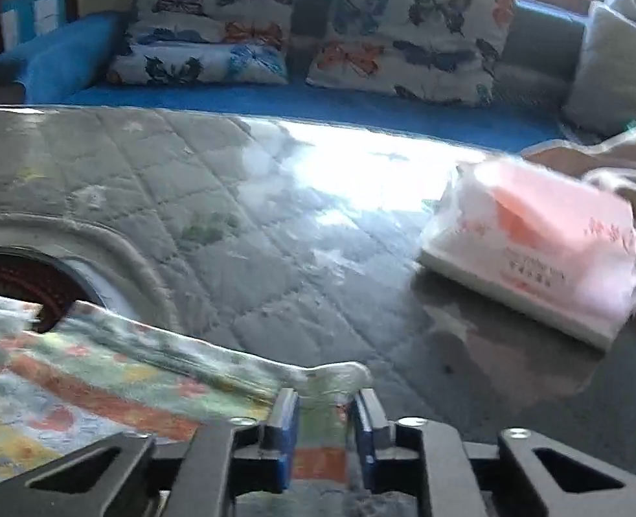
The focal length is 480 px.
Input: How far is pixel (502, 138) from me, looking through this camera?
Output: I'd estimate 4.3 ft.
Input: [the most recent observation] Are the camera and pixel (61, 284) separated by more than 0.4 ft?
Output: Yes
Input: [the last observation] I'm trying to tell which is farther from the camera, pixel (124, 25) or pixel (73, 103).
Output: Pixel (124, 25) is further.
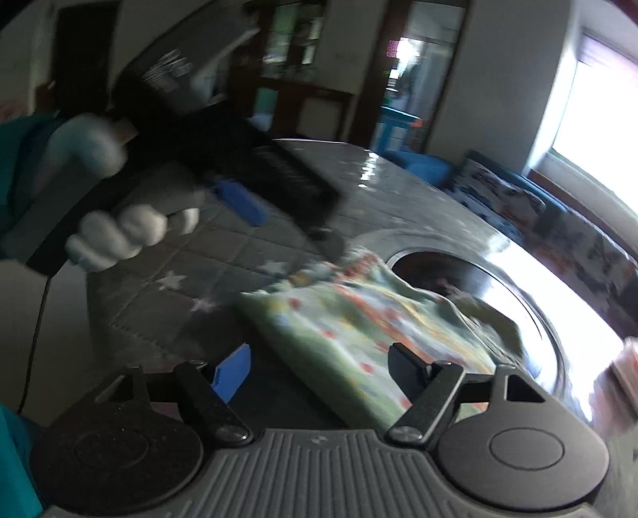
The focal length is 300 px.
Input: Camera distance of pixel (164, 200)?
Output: Pixel (164, 200) sits about 0.5 ft away.
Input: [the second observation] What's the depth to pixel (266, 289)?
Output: Its depth is about 0.8 ft.
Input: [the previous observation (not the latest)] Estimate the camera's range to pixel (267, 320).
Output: Around 0.8 ft.
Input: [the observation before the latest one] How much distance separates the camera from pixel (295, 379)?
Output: The camera is 0.7 ft from pixel (295, 379).
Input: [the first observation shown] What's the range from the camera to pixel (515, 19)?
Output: 4.7 ft, roughly.
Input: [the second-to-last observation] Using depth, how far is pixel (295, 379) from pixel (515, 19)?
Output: Estimated: 5.5 ft.
